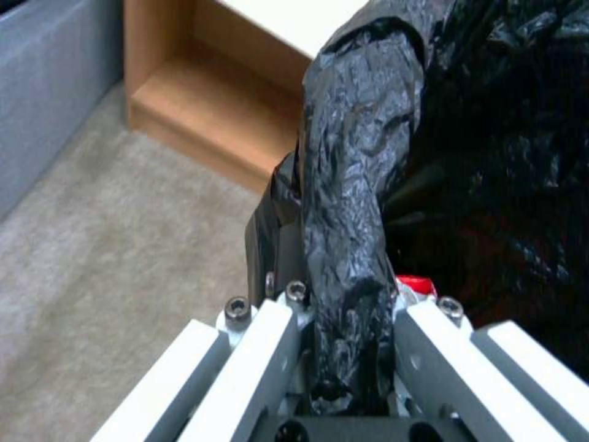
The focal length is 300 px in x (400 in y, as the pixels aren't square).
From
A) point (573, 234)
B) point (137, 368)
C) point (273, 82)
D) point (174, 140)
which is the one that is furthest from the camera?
point (273, 82)

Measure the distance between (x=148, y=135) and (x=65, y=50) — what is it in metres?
0.188

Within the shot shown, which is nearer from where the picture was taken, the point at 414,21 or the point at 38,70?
the point at 414,21

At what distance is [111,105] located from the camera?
0.658 m

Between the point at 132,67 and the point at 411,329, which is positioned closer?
the point at 411,329

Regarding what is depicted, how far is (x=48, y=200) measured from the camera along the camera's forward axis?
1.627 ft

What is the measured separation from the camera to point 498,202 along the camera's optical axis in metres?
0.202

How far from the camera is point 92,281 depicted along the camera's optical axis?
45.8 cm

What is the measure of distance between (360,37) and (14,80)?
50.8cm

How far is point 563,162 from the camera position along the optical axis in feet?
0.578

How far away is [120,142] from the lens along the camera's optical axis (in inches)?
24.28

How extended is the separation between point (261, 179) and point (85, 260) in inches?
13.41

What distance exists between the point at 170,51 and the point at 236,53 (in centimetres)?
17.9

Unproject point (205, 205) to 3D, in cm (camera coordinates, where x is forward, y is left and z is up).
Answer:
(61.6, 18.2, 2.2)

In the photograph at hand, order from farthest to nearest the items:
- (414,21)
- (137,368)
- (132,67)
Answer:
(132,67), (137,368), (414,21)

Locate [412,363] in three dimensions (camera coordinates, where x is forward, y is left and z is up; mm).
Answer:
(86, -34, -31)

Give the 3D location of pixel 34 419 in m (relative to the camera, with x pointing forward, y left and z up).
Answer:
(0.355, 0.309, -0.178)

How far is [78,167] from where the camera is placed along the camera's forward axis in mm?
548

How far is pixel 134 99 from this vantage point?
606 millimetres

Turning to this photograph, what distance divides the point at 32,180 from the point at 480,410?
64.2 cm

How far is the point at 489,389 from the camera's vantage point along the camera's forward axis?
2.52 inches

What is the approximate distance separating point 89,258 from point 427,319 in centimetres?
53.3

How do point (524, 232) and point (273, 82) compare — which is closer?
point (524, 232)
